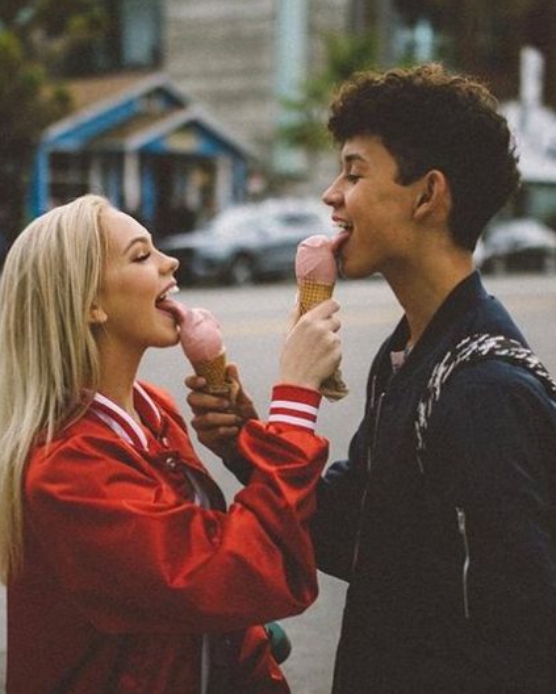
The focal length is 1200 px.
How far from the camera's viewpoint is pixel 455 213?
210 centimetres

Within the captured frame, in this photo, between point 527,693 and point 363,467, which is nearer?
point 527,693

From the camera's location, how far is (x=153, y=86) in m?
32.0

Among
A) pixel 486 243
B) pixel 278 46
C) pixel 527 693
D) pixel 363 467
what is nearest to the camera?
pixel 527 693

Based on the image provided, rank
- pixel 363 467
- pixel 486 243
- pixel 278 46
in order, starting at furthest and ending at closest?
pixel 278 46
pixel 486 243
pixel 363 467

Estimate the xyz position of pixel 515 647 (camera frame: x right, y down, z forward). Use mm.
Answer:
(361, 455, 1826)

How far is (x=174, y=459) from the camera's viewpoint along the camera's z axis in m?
2.22

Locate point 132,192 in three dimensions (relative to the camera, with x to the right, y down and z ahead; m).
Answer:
(-3.94, -4.17, 32.33)

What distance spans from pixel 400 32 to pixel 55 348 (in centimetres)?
4149

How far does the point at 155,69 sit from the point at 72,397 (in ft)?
131

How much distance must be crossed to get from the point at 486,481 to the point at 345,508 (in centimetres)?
60

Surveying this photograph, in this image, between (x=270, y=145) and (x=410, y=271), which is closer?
(x=410, y=271)

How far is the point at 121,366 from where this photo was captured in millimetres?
2251

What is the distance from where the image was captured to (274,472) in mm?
1953

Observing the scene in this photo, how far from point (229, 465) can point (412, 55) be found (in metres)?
38.9

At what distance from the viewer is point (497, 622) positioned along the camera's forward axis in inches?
71.4

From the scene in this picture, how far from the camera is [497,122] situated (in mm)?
2067

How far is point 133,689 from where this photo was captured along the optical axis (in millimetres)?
2106

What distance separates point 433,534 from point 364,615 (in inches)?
8.6

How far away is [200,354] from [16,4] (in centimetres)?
2502

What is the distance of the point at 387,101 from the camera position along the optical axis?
2086 mm

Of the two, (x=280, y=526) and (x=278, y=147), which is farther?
(x=278, y=147)

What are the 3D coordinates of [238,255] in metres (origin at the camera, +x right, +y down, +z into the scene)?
(-0.82, -1.89, 24.81)
